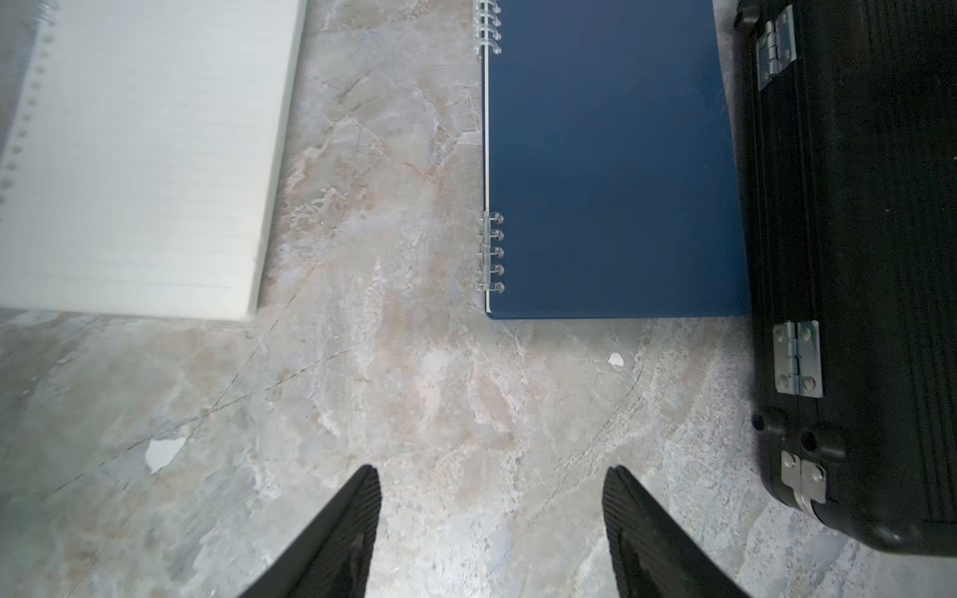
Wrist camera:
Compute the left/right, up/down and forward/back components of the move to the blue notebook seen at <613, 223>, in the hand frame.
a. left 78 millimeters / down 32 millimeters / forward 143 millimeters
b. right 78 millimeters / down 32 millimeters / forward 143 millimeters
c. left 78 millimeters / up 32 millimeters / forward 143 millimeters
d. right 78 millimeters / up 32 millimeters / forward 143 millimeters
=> d
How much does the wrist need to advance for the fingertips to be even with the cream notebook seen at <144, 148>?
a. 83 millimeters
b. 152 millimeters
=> b
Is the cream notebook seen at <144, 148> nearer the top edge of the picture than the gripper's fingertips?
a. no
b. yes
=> b
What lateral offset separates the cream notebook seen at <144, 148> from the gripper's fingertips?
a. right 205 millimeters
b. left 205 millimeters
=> b
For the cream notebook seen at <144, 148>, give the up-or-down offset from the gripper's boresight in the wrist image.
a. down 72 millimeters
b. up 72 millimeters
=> b
